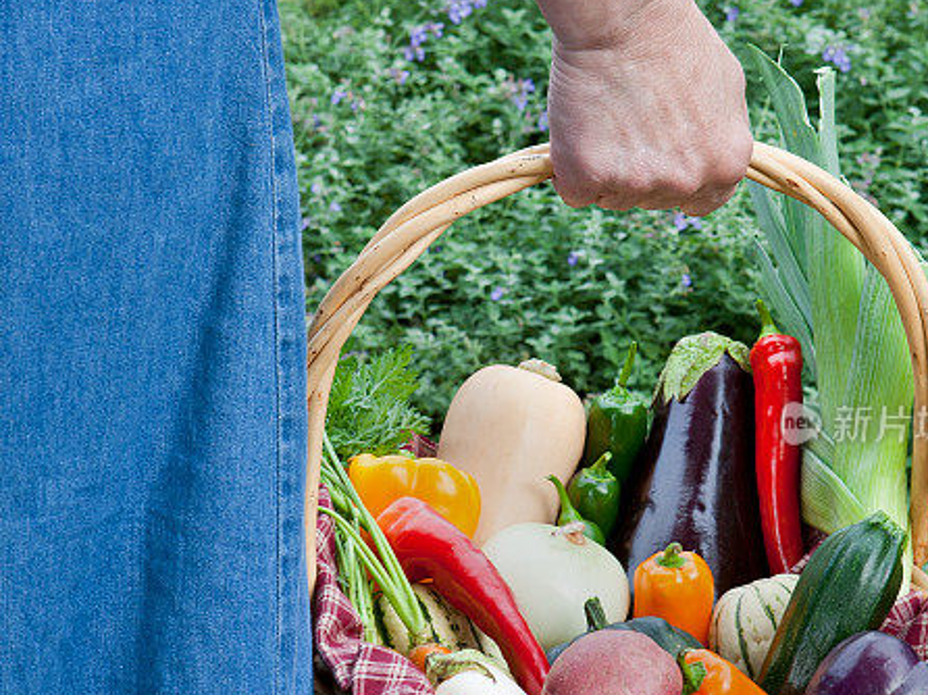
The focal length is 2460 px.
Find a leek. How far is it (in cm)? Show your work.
Pixel: (837, 331)
Edges: (758, 48), (870, 510)
Apparent size = √((870 − 758)² + (510 − 48)²) = 475 px
True size ≈ 24.0 cm
Distance from the camera = focal length × true size ÷ apparent size = 2460 × 24.0 ÷ 475 = 124.3 cm
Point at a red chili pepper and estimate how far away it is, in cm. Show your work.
Pixel: (777, 444)
Edges: (760, 302), (783, 571)
Apparent size = √((783 − 760)² + (571 − 302)²) = 270 px
True size ≈ 13.7 cm
Distance from the camera = focal length × true size ÷ apparent size = 2460 × 13.7 ÷ 270 = 124.8 cm
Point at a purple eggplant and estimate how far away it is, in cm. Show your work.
Pixel: (698, 467)
Edges: (708, 333), (716, 589)
Apparent size = √((716 − 708)² + (589 − 333)²) = 256 px
True size ≈ 13.1 cm
Distance from the camera = focal length × true size ÷ apparent size = 2460 × 13.1 ÷ 256 = 125.9 cm
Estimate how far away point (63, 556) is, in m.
0.904
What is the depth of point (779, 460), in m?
1.246
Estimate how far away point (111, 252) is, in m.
0.889
